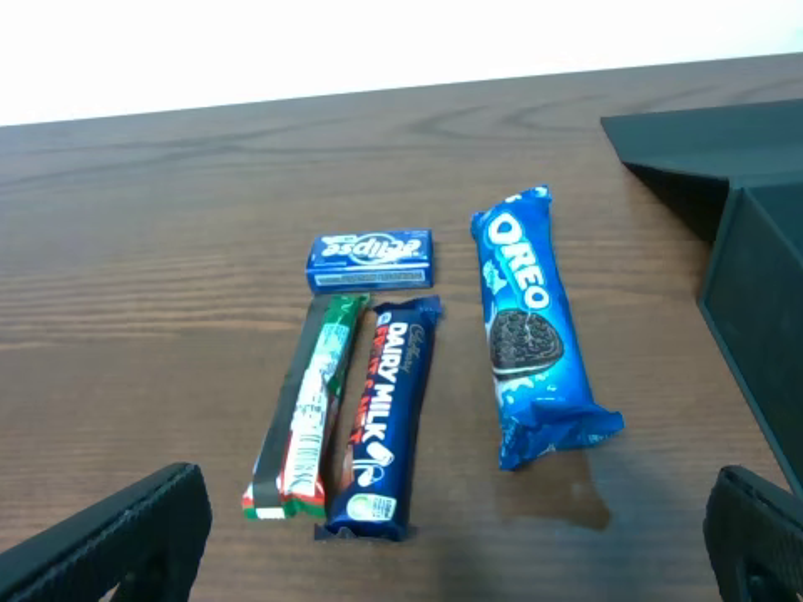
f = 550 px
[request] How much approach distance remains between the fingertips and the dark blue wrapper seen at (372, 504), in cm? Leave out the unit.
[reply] 9.5
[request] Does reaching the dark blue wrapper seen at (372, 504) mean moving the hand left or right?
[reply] left
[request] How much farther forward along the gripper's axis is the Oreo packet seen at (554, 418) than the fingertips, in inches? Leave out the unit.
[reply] 4.5
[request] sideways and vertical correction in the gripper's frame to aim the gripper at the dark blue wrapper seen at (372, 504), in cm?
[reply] 3.3 to the left / 10.2 down
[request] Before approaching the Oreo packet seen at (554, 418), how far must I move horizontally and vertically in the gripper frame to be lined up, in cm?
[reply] 4.3 to the right / 7.3 down
